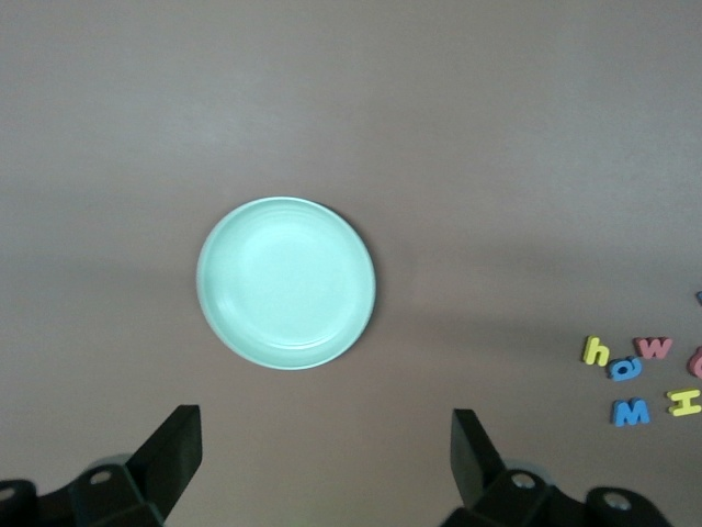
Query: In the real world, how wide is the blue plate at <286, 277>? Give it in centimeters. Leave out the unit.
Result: 20.1
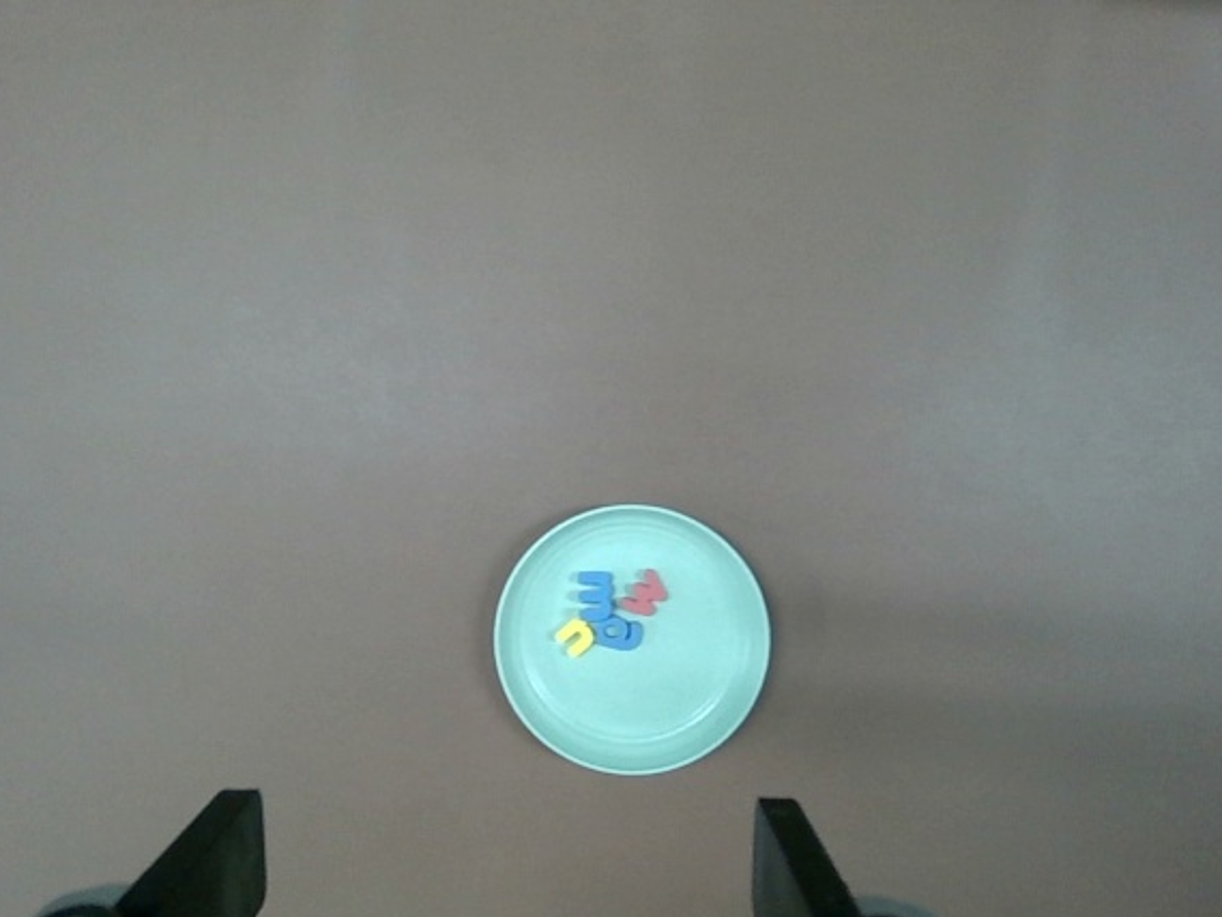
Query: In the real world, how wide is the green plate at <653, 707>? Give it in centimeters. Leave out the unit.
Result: 20.0
